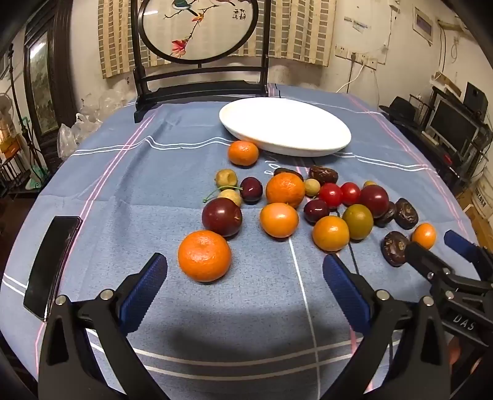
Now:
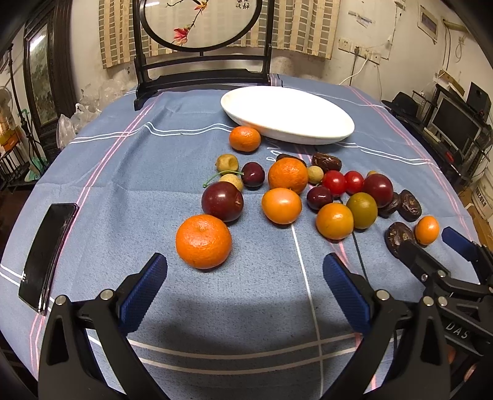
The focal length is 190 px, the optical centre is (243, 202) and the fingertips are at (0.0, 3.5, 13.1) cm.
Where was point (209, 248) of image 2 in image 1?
[209, 263]
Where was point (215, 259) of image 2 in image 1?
[216, 273]
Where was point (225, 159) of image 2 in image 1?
[224, 175]
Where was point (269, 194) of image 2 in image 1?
[266, 209]
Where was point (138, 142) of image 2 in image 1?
[139, 156]
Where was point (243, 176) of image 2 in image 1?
[242, 191]
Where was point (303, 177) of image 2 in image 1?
[299, 191]
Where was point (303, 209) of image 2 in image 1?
[301, 222]
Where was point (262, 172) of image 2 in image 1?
[259, 186]
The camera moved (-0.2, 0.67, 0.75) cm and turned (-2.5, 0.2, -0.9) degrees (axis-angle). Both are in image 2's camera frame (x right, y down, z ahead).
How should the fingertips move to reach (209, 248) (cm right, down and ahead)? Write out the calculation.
Match in image 1: (209, 263)
Lens distortion: small
With the camera's turn undone = (209, 263) rotated by (2.5, -0.2, 0.9) degrees = (208, 253)
Parallax in y = 253 - 248 = 5 px, too small to triangulate
Estimated depth ≈ 13.1 cm
Right of the camera ≈ -2.5 cm
Down from the camera ≈ 3.3 cm
From the fingertips = (right, down, depth) - fingertips = (-2.5, 3.3, 13.1) - (0.0, 3.5, 13.1) = (-2.5, -0.2, 0.0) cm
If I closed now, would that point be between the fingertips? maybe
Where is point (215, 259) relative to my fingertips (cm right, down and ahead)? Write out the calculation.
Match in image 1: (216, 273)
Lens distortion: small
With the camera's turn undone = (216, 273) rotated by (2.5, -0.2, 0.9) degrees = (215, 263)
Parallax in y = 263 - 259 = 4 px, too small to triangulate
Estimated depth ≈ 13.4 cm
Right of the camera ≈ -2.1 cm
Down from the camera ≈ 4.2 cm
From the fingertips = (right, down, depth) - fingertips = (-2.1, 4.2, 13.4) - (0.0, 3.5, 13.1) = (-2.1, 0.7, 0.3) cm
If I closed now, would that point be between the fingertips? maybe
